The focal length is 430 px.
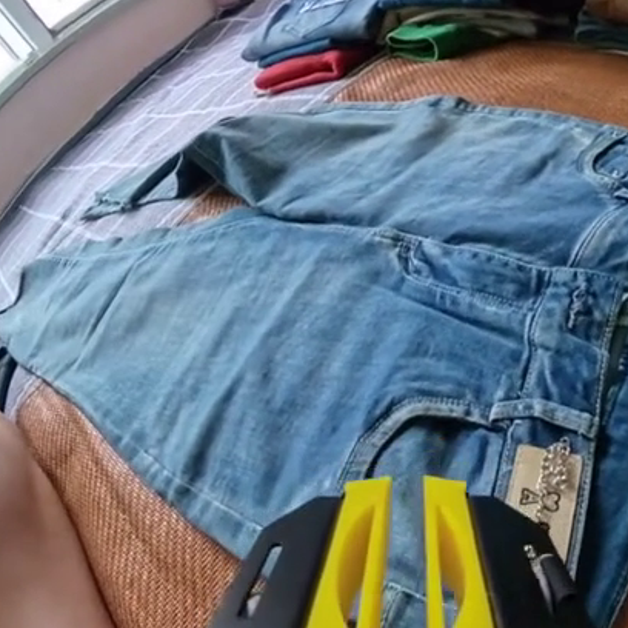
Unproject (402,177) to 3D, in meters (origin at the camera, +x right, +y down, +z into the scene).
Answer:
(0.083, -0.144, 0.454)

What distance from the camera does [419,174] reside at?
0.447 metres

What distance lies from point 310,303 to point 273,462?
5.73 inches

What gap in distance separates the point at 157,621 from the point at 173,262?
0.416 metres

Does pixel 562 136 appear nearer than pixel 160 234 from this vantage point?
Yes

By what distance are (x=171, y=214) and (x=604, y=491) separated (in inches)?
25.92

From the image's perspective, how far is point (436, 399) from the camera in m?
0.262

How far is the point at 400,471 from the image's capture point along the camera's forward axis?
238mm

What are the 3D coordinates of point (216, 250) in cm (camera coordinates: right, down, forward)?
(-11.3, -7.8, 52.5)

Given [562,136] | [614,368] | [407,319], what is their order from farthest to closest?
[562,136] → [407,319] → [614,368]

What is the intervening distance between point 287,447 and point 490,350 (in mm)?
156

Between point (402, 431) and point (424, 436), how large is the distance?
0.047 feet

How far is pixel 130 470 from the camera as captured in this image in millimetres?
367

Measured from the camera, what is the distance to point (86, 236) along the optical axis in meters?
0.832

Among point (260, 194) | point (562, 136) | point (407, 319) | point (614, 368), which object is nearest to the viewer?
point (614, 368)

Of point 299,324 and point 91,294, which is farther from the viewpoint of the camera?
point 91,294

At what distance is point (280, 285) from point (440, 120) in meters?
0.294

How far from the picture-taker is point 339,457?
0.885ft

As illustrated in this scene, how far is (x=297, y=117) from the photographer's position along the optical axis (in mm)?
614

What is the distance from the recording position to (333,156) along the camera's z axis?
553mm

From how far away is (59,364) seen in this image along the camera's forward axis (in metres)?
0.558

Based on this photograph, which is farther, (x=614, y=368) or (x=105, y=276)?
(x=105, y=276)

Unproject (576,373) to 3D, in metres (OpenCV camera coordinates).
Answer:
(0.156, 0.026, 0.231)
